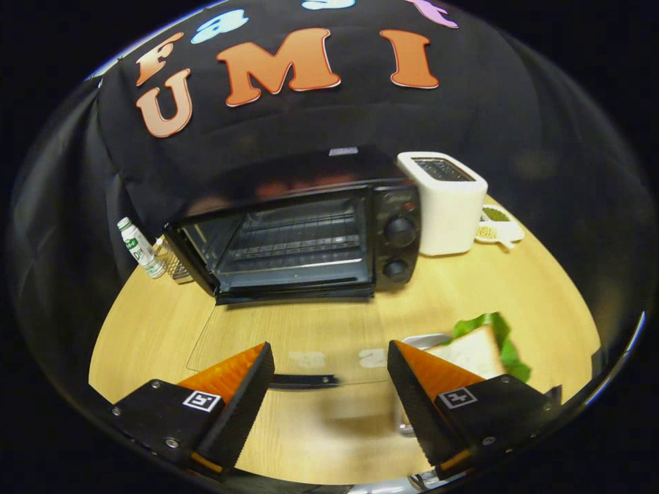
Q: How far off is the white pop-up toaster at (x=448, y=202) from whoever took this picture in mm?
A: 304 mm
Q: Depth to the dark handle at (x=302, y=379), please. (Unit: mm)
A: 216 mm
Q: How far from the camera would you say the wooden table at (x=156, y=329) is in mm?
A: 308 mm
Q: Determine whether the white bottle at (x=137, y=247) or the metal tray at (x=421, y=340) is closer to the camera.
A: the metal tray
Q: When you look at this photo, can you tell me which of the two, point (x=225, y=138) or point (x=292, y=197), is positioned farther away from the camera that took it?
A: point (x=225, y=138)
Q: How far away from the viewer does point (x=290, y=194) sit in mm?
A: 236 mm
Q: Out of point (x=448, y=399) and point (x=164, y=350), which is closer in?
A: point (x=448, y=399)
